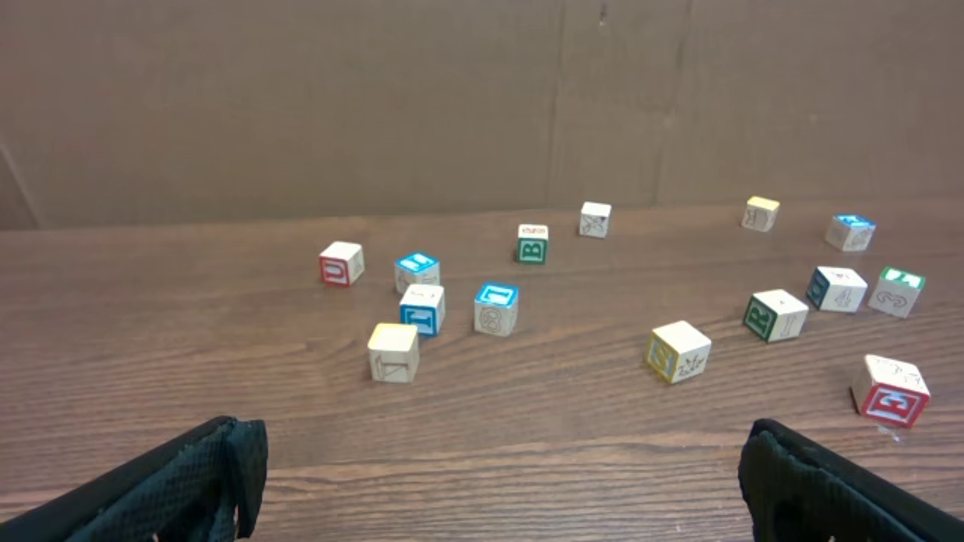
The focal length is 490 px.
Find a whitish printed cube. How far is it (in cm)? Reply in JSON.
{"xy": [892, 396], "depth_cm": 31.4}
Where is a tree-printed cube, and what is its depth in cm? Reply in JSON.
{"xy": [774, 316], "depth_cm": 38.5}
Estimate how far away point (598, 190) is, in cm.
64.6
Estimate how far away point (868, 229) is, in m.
0.528
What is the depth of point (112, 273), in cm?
49.1
